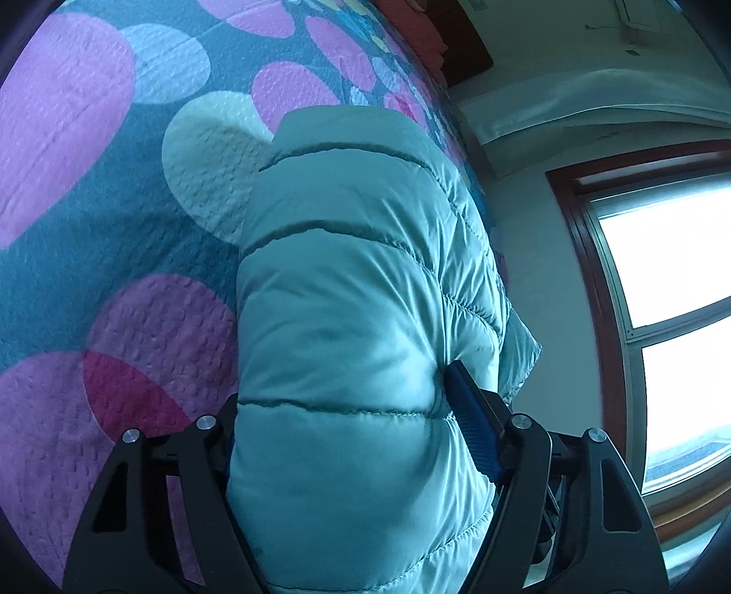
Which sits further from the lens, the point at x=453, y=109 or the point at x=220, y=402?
point at x=453, y=109

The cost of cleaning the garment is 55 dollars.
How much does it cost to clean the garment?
55 dollars

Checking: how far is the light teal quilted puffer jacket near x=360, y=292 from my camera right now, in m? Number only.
0.09

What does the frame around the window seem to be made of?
Dark reddish-brown wood

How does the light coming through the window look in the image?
Very bright and overexposed

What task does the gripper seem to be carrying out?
It seems to be handling or folding a puffer jacket on a bed.

